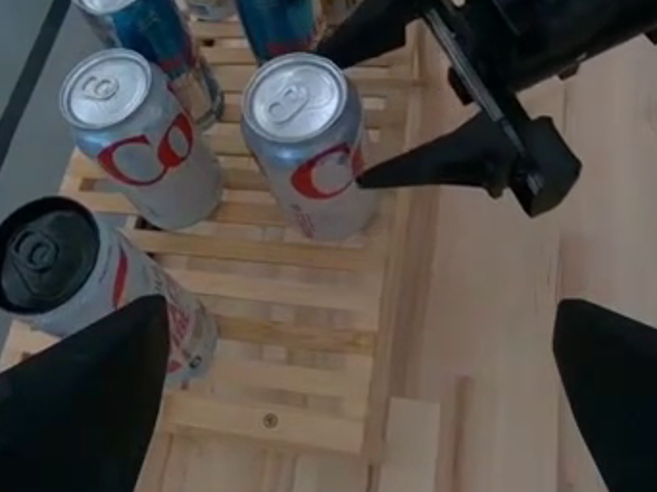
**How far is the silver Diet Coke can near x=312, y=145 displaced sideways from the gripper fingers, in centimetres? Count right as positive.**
-1.5

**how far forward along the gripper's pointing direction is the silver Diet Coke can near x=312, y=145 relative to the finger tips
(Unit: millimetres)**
203

